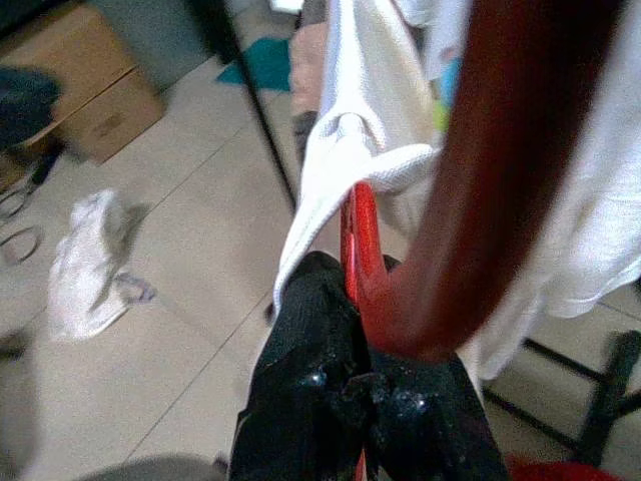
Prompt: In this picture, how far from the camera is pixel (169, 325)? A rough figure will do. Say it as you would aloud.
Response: one thousand nine millimetres

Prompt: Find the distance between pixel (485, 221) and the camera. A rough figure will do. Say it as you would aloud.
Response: seventy millimetres

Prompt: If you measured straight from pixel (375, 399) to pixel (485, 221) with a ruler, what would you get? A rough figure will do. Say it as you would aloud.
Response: thirty-six millimetres

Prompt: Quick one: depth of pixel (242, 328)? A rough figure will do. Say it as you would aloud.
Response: nine hundred fifty-five millimetres

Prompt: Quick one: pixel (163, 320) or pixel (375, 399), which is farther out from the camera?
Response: pixel (163, 320)

